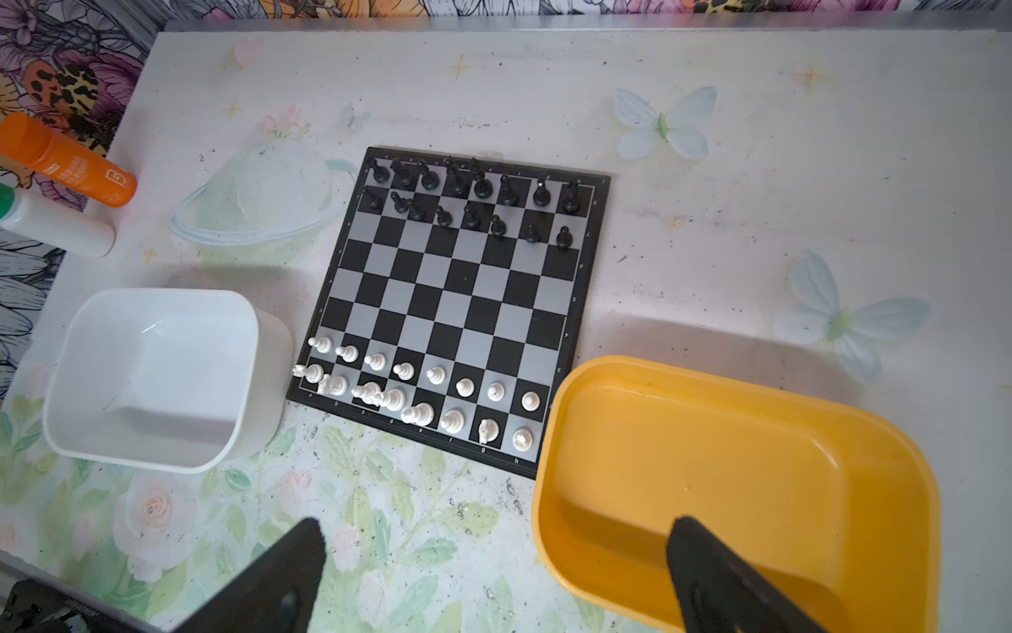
1. To carry the orange bottle at (79, 172) over to the black chessmen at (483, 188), should the arm head toward the left side of the frame?
No
2. If a robot misplaced the orange bottle at (79, 172) onto the black chessmen's location, which direction in the image fixes it, right or left?
Left
